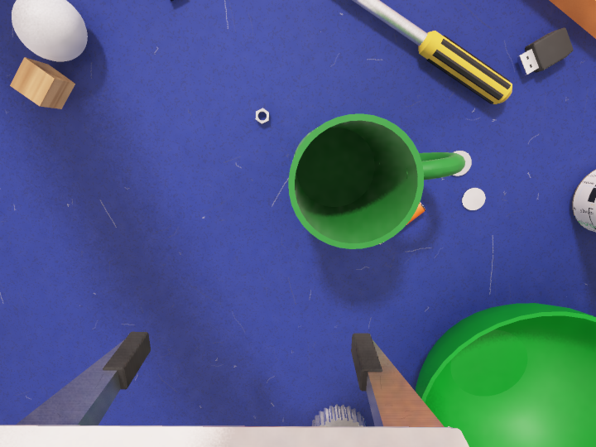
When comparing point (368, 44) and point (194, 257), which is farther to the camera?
point (194, 257)

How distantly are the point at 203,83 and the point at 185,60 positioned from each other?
0.019 meters

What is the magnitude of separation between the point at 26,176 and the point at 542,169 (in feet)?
1.315

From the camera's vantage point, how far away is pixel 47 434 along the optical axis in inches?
2.60

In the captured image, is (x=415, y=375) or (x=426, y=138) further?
(x=415, y=375)

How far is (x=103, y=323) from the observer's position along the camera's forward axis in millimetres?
294

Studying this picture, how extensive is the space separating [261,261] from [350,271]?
7.4cm

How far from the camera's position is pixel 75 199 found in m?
0.268

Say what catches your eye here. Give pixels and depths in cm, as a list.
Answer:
- cube (42, 84): 22.7 cm
- coin (473, 199): 26.5 cm
- mug (361, 180): 26.0 cm
- plug (545, 51): 23.2 cm
- ball (50, 28): 20.6 cm
- nut (257, 116): 24.8 cm

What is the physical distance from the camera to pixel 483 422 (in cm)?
30.3

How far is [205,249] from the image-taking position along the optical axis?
10.94 inches

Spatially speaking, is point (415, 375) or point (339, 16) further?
point (415, 375)

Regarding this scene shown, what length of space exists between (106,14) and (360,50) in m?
0.180

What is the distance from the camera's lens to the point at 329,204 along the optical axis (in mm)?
264

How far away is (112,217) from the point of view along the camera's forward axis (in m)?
0.272

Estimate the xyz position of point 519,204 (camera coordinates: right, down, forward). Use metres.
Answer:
(0.175, -0.015, 0.268)

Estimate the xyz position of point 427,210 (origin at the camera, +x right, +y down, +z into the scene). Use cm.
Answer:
(10.3, -1.0, 27.0)

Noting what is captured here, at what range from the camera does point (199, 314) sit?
0.292 metres
